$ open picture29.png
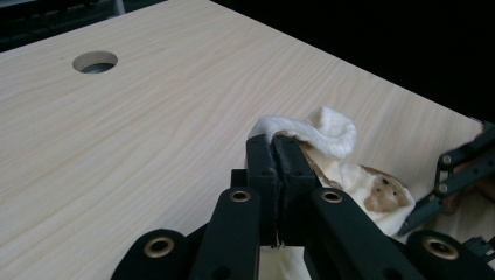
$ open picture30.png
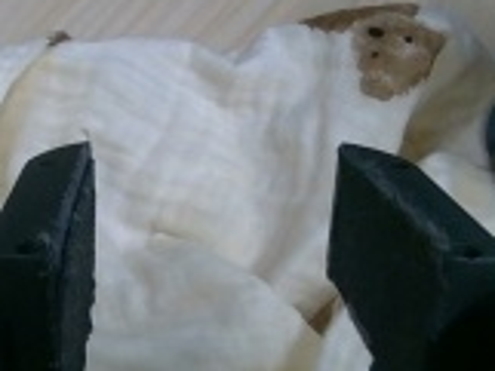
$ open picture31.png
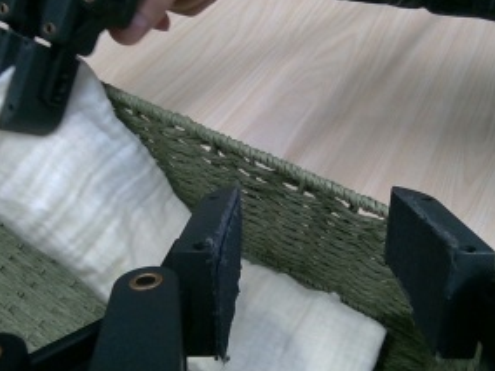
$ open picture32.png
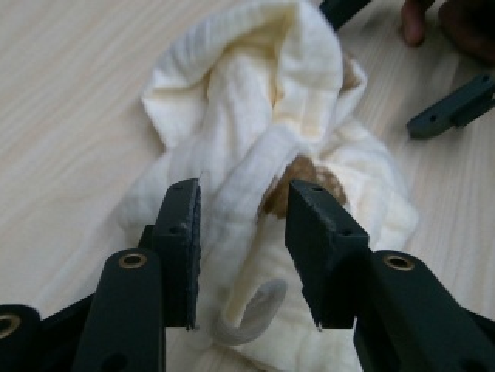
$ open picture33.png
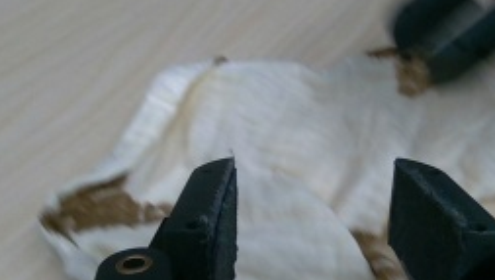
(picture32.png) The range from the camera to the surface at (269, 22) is 138mm.
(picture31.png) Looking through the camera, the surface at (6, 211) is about 178mm away.
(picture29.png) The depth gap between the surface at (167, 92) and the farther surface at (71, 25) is 1253mm.
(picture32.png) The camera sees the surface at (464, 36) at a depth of 239mm.
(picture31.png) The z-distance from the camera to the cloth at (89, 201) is 194mm.
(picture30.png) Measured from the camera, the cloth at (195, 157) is 217mm away.
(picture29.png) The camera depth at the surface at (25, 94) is 259mm.
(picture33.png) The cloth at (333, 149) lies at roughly 230mm from the camera.
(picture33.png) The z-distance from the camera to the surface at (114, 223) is 180mm.
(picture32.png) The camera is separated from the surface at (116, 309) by 55mm.
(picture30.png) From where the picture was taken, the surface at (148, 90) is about 213mm away.
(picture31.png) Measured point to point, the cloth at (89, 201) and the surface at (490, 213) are 301mm apart.
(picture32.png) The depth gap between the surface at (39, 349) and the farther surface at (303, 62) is 83mm.
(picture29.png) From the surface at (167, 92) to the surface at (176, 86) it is 15mm.
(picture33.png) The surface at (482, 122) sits 247mm from the camera.
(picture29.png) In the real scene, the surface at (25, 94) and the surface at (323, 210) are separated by 321mm, point to point.
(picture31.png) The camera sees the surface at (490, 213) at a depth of 299mm.
